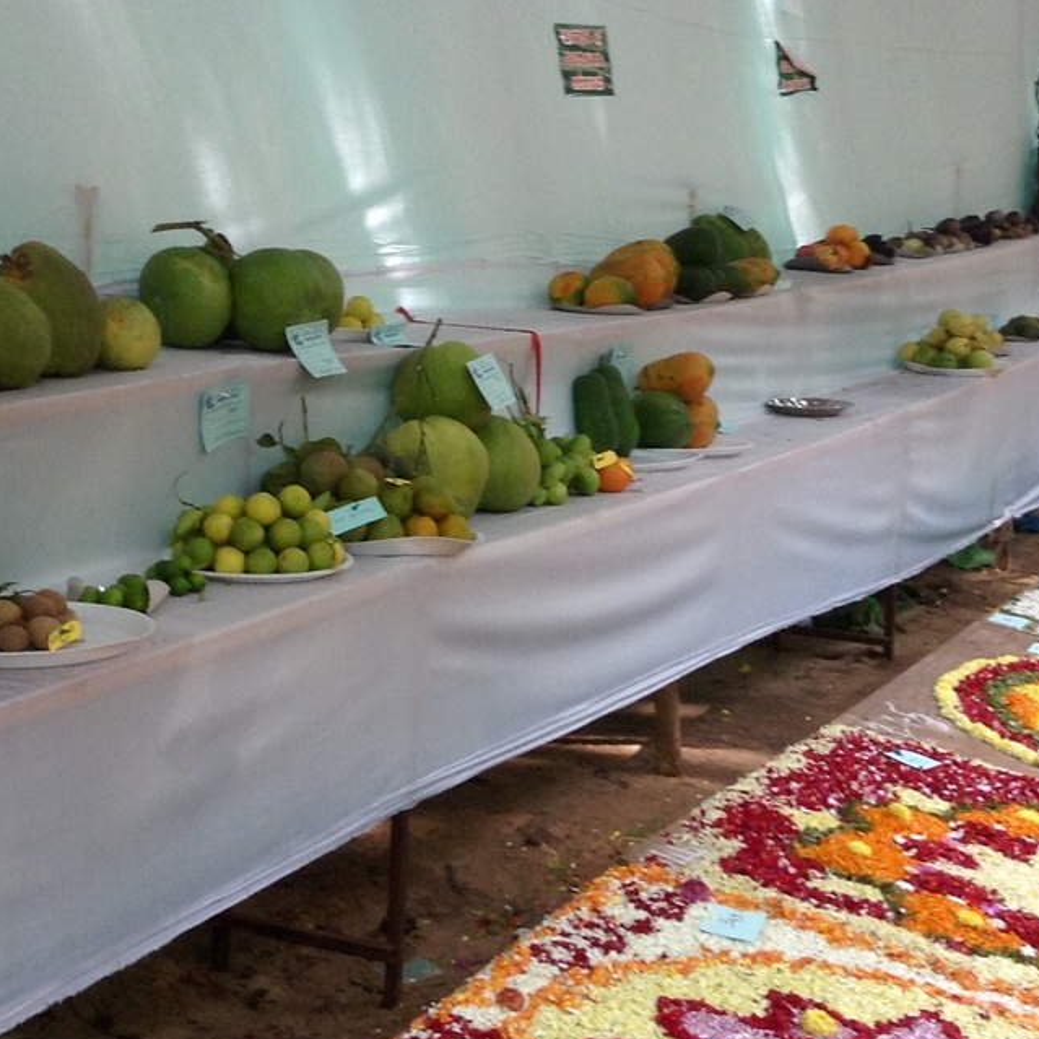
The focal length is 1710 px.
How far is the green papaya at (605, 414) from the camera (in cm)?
460.5
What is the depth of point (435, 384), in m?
3.990
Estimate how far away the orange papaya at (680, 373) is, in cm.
494.9
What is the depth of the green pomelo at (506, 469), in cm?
402.7
